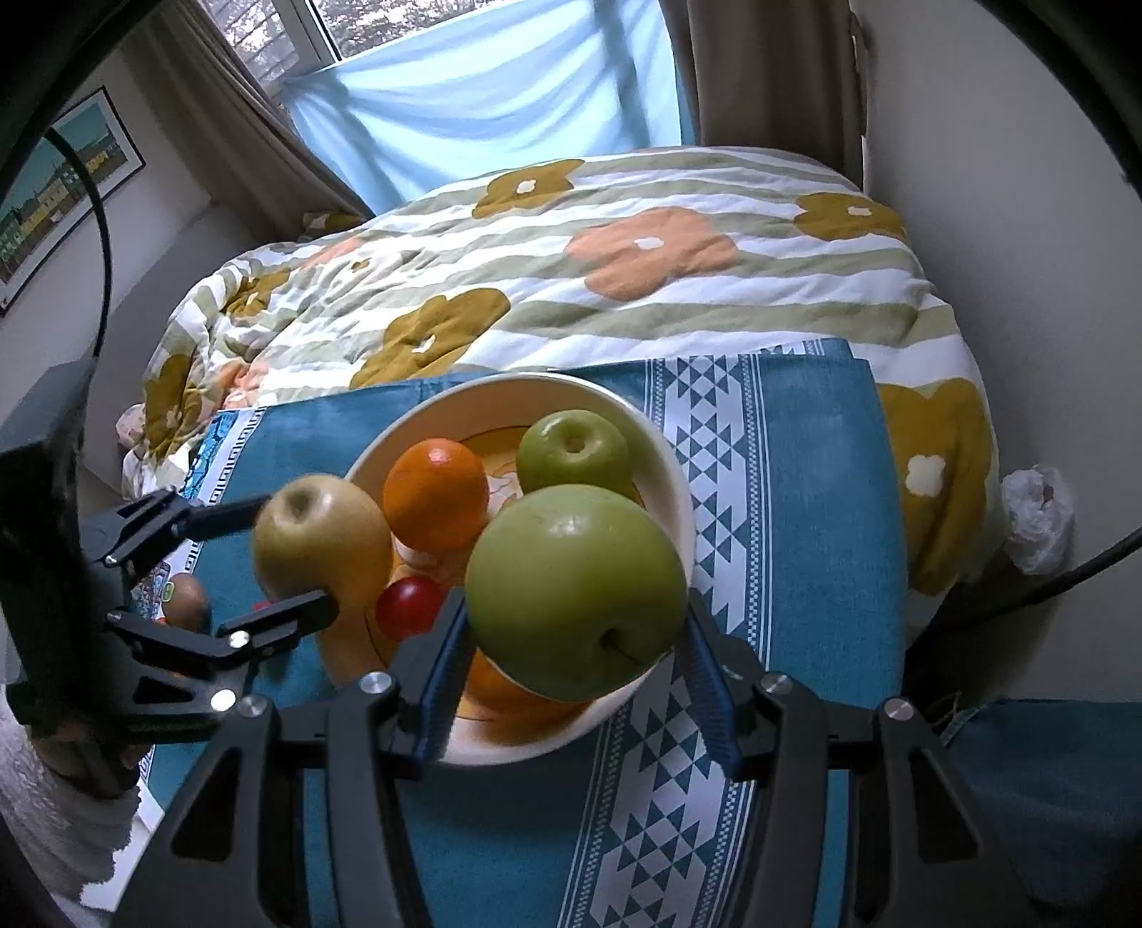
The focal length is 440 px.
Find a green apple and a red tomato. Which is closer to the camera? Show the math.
Green apple: pixel (577, 581), depth ~ 8.6 cm
Red tomato: pixel (410, 604), depth ~ 19.3 cm
Compare the depths: 8.6 < 19.3
Closer: green apple
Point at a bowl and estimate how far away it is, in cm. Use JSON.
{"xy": [505, 723], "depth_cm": 16.1}
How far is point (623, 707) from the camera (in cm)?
17.5
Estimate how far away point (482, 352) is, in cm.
59.2
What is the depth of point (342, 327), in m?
0.80
